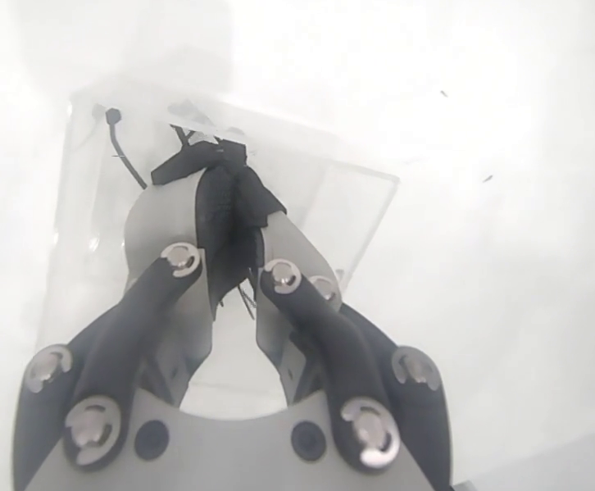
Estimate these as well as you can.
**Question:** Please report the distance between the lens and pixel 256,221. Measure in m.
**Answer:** The depth is 0.109 meters.

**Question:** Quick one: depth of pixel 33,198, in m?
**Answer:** Around 0.124 meters.

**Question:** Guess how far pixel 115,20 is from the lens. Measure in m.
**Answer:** It's about 0.100 meters away.

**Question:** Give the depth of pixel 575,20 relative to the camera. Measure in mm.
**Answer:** That's 143 millimeters.

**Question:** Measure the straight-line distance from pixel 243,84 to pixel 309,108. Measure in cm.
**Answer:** Approximately 2.7 centimeters.

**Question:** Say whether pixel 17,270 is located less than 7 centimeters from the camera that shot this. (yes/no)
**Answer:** No.

